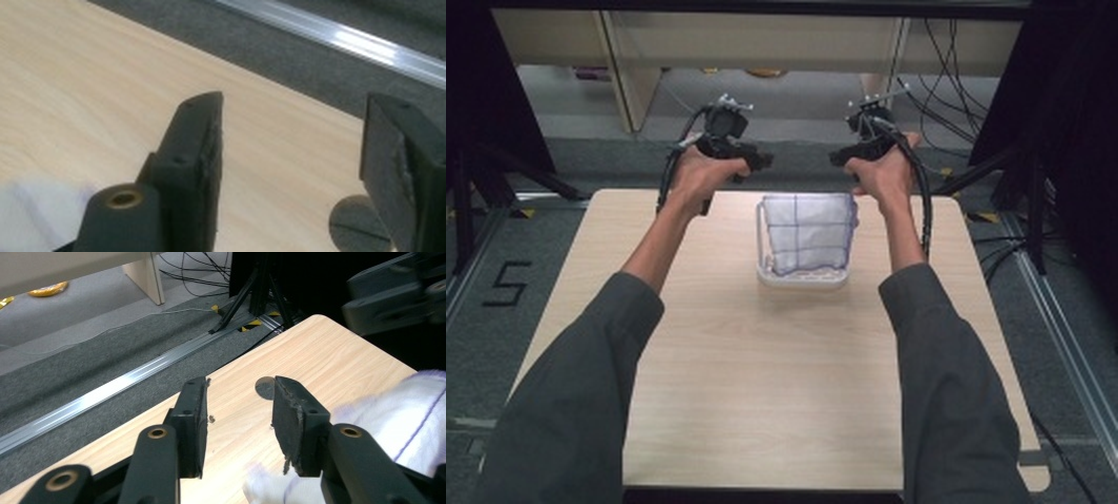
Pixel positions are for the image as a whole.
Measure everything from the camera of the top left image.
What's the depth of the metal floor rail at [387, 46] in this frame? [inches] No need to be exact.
44 in

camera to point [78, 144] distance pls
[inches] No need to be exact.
14 in

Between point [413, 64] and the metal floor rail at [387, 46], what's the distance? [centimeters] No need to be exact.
8 cm

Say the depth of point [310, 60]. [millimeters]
1138 mm

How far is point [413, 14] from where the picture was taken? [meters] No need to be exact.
1.19 m

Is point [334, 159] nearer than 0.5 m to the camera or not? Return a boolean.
true

